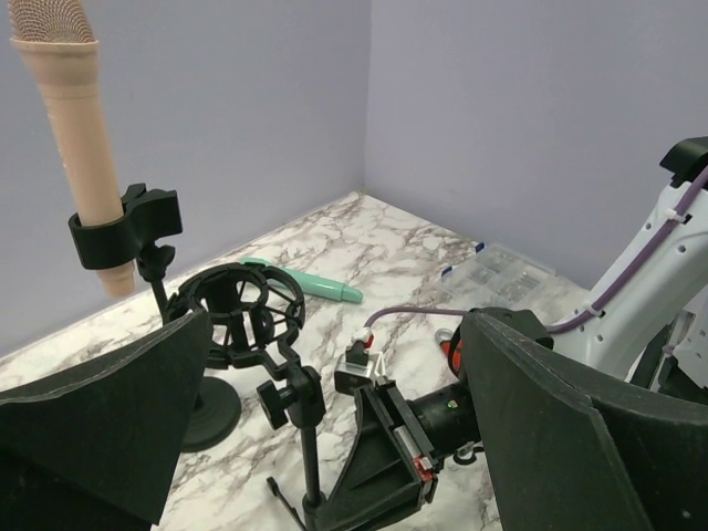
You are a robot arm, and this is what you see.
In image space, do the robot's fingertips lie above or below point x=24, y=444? Above
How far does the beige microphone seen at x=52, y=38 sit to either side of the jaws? Left 18.9 centimetres
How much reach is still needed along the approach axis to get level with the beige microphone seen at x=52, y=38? 21.1 centimetres
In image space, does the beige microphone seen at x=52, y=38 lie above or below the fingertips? Above
